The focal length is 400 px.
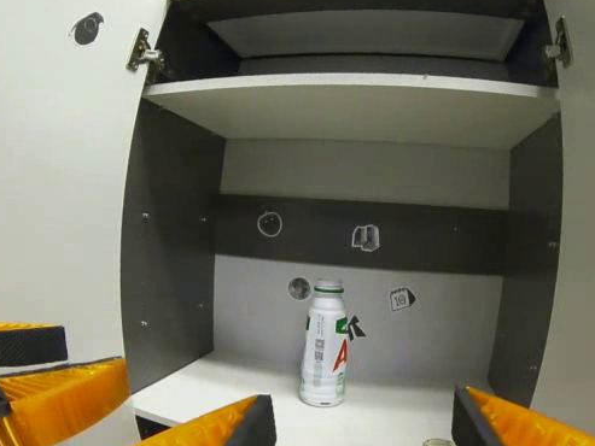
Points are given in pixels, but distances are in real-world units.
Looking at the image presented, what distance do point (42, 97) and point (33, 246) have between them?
0.493 feet

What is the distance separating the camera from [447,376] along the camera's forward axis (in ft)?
1.806

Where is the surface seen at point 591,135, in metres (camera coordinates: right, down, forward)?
(0.232, -0.082, 0.236)

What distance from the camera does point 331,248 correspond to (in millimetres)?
603

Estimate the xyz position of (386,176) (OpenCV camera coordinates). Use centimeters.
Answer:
(13.8, -8.3, 58.6)

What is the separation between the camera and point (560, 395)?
24.2cm

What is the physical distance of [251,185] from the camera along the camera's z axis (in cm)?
64.2

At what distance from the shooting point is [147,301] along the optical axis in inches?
18.84

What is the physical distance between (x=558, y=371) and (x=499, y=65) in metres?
0.548

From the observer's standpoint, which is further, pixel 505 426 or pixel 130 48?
pixel 130 48

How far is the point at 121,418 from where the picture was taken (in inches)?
15.37

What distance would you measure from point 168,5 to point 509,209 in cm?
59.8

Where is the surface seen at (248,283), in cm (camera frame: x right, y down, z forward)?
(-8.5, 11.5, 63.9)

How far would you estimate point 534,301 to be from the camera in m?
0.374

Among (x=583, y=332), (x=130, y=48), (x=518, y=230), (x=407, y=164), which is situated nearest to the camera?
(x=583, y=332)

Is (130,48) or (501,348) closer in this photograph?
(130,48)

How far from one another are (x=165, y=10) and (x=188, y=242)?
382 mm

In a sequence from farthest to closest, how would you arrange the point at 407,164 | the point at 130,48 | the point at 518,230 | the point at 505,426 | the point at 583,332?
the point at 407,164 → the point at 518,230 → the point at 130,48 → the point at 583,332 → the point at 505,426

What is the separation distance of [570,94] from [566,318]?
0.764ft

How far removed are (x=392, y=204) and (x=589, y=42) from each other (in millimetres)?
400

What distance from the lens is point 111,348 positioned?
392 mm

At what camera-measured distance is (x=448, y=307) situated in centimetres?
55.3

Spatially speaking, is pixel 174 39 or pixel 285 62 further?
pixel 285 62
